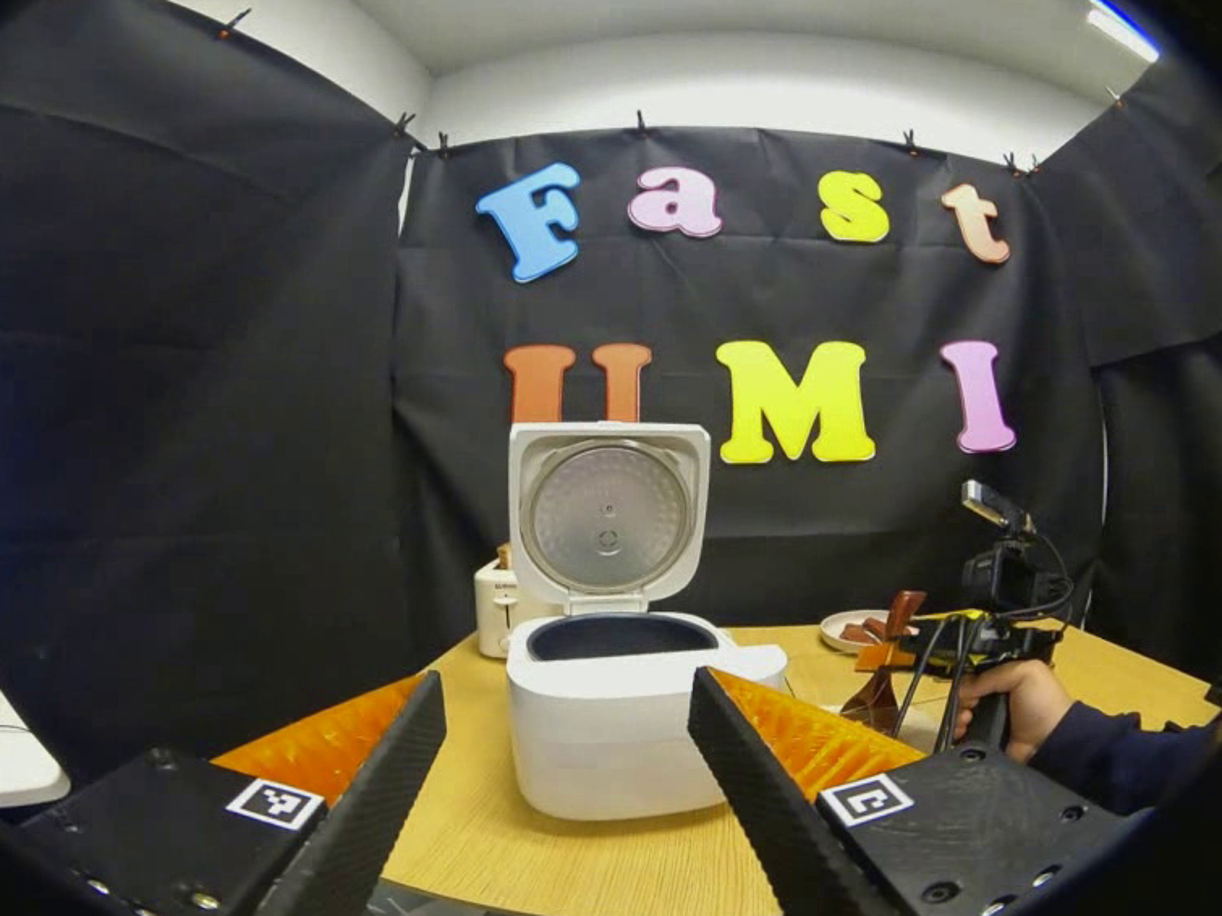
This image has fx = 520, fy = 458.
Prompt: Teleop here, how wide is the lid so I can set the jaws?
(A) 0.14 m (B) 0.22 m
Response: B

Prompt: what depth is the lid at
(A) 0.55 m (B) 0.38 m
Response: A

